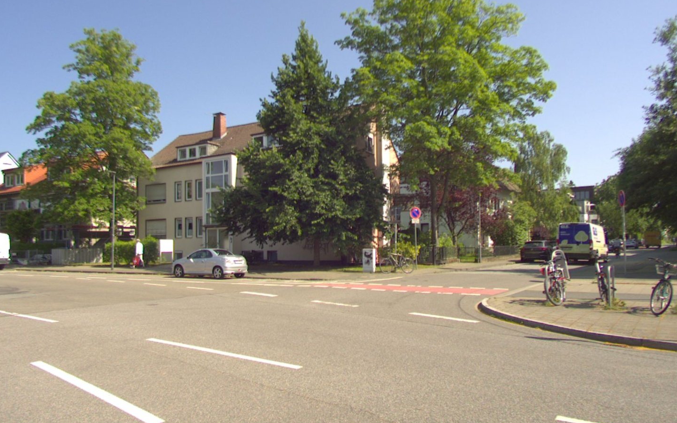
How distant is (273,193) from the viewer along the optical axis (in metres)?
23.1

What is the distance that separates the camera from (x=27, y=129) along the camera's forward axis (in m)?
32.8

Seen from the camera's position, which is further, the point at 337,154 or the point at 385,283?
the point at 337,154

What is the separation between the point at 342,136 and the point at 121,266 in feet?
61.6

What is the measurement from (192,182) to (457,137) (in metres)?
21.0

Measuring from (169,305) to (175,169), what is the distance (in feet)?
90.2

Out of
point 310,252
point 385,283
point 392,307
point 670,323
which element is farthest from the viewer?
point 310,252

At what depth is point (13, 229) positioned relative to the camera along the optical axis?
38.0 meters

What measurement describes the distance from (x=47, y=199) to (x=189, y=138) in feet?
42.0

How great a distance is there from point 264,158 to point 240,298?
37.8ft

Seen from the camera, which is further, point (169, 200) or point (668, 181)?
point (169, 200)

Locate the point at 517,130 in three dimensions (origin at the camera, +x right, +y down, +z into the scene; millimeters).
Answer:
(11030, -4868, 30173)

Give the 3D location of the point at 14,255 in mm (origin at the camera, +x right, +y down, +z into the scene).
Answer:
(-26683, 3543, 37159)

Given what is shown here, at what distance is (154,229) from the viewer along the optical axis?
3758 centimetres

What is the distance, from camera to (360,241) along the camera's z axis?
82.8 ft

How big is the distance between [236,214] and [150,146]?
43.8 ft

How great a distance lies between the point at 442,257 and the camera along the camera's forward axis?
3066 centimetres

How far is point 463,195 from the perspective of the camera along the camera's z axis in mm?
35016

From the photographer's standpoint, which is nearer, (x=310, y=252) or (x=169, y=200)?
(x=310, y=252)

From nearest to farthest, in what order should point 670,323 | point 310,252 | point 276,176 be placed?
1. point 670,323
2. point 276,176
3. point 310,252

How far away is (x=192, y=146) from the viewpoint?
36281 millimetres

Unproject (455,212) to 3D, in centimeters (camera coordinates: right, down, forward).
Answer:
(839, 8, 3476)

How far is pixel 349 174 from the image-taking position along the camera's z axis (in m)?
26.5
